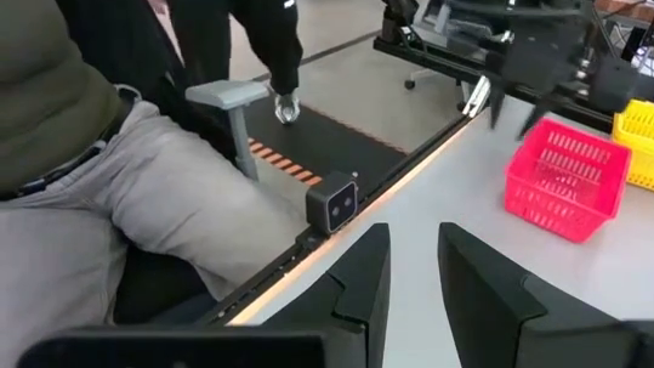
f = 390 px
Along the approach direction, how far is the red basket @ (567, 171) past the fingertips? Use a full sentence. The axial distance from the jaws to the red basket @ (567, 171) is 37 cm.
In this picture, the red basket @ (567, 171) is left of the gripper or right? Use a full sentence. With the gripper as reference, the red basket @ (567, 171) sits to the right.
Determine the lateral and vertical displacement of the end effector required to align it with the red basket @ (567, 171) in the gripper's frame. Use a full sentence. To line the gripper up with the red basket @ (567, 171) in its own frame, it should move 22 cm right and 11 cm down.
